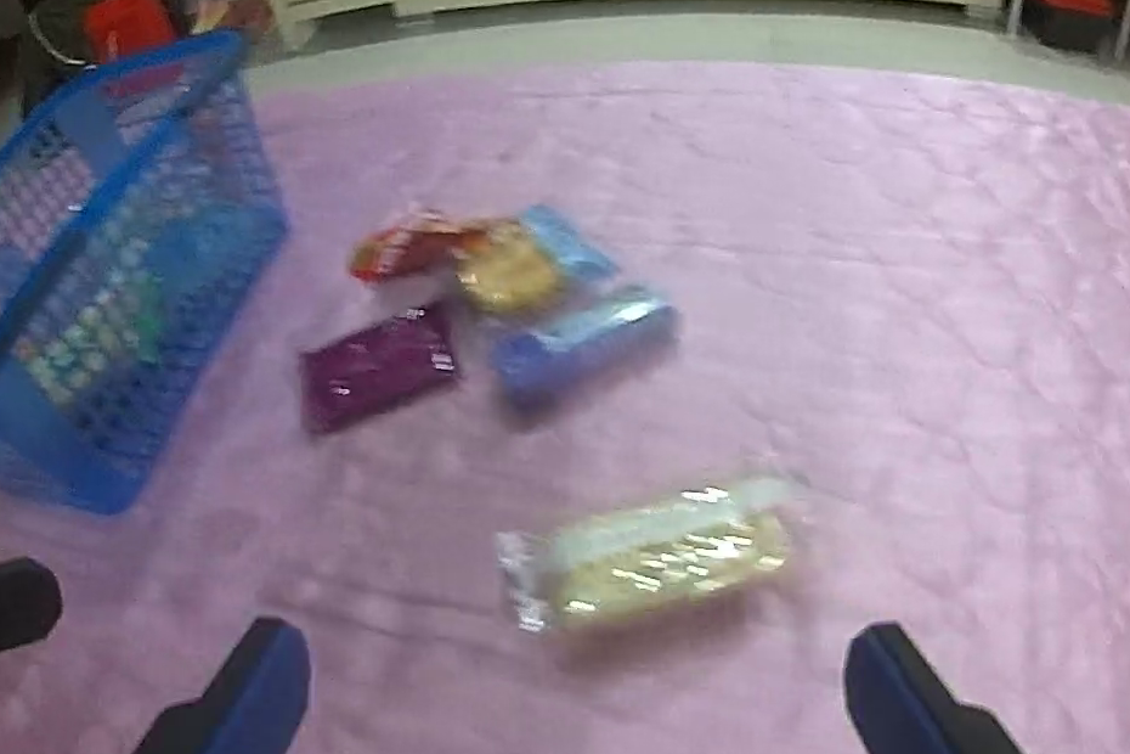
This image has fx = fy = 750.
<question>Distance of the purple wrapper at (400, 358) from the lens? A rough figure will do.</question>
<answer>That's 33 centimeters.</answer>
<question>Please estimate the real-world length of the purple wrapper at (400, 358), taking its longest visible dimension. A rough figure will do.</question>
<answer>Around 7 centimeters, longest side.</answer>
